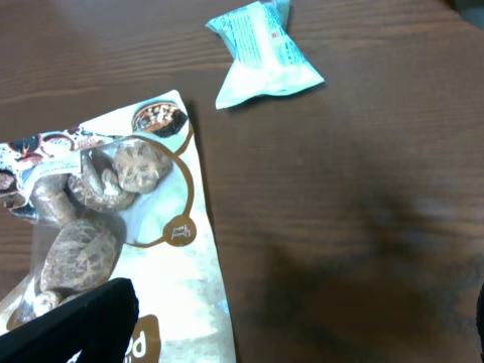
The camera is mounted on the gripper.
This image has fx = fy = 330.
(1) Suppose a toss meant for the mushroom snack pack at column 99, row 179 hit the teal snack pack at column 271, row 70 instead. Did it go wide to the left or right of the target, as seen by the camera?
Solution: right
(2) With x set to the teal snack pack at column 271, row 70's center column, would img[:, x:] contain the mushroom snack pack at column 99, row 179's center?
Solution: no
